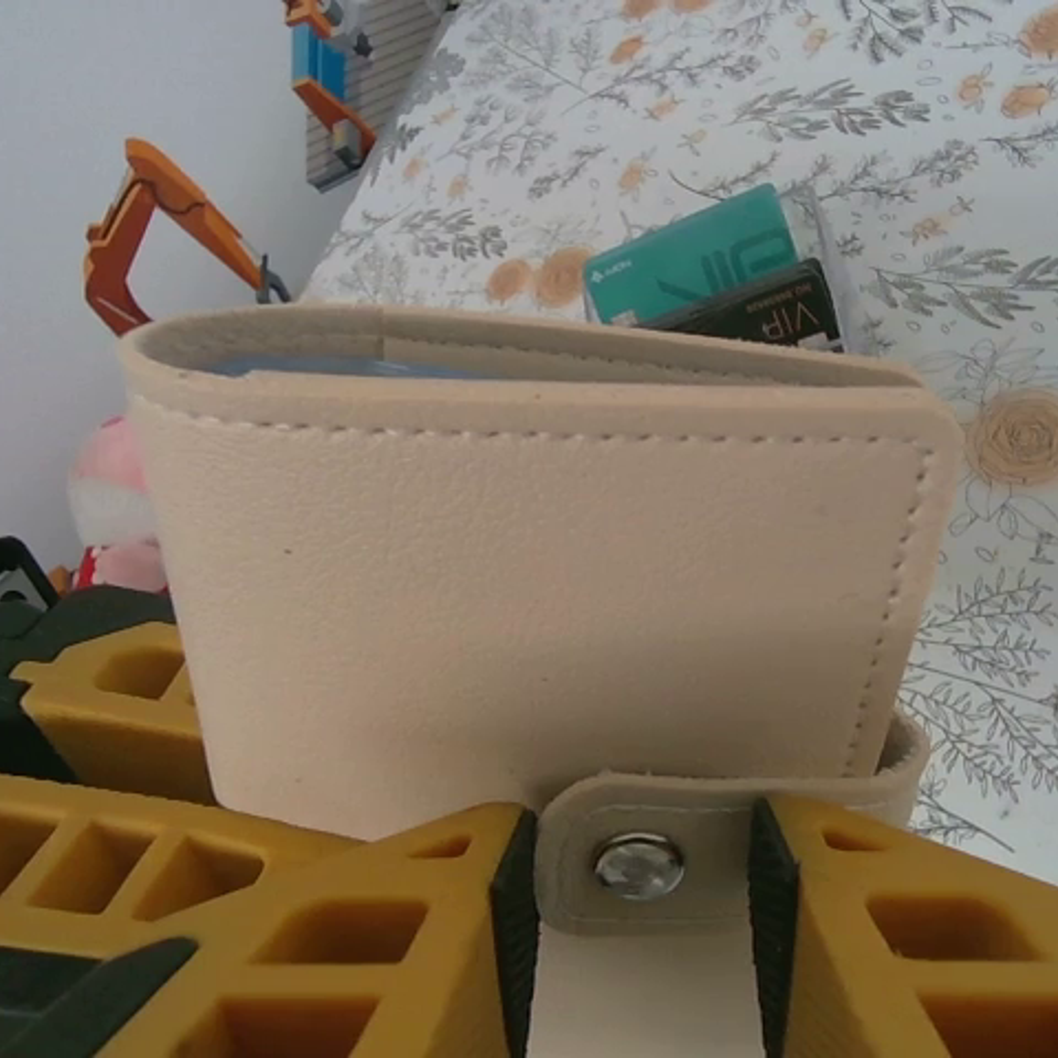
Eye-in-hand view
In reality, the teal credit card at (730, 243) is 3.2 centimetres wide.
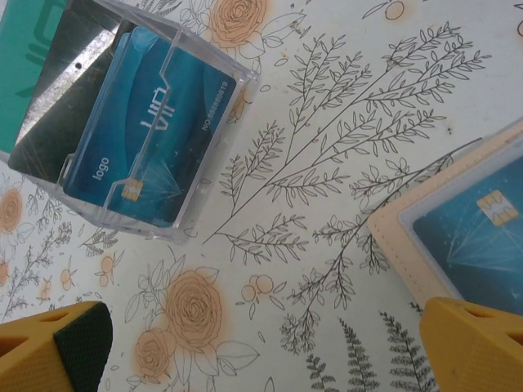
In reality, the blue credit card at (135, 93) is 5.8 centimetres wide.
